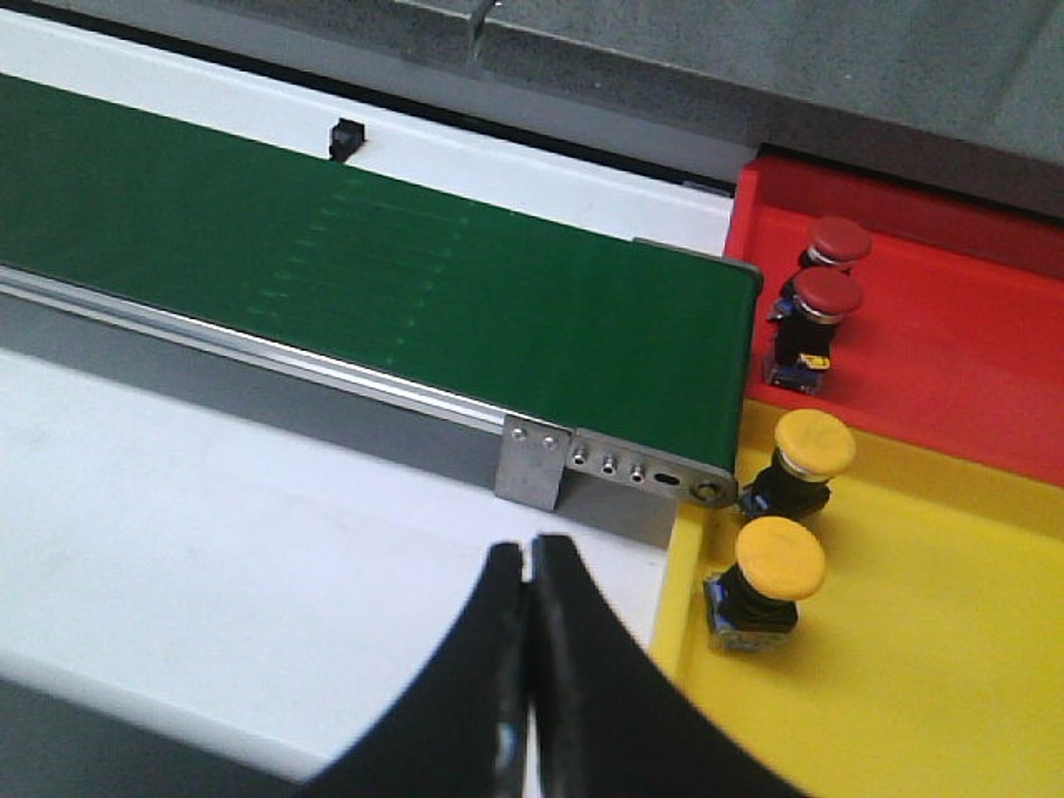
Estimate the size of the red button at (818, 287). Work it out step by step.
True size ≈ 3.6 cm
Opposite edges: (795, 280), (860, 302)
Size in pixels = √((860 − 795)² + (302 − 280)²) = 69 px
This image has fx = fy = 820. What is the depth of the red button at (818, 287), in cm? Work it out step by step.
Depth = focal length × true size ÷ size in pixels = 820 × 3.6 ÷ 69 = 42.8 cm
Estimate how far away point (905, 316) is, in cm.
56.5
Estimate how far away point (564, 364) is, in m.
0.411
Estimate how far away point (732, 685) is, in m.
0.381
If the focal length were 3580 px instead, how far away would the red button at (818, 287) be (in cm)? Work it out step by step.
Depth = focal length × true size ÷ size in pixels = 3580 × 3.6 ÷ 69 = 186.8 cm
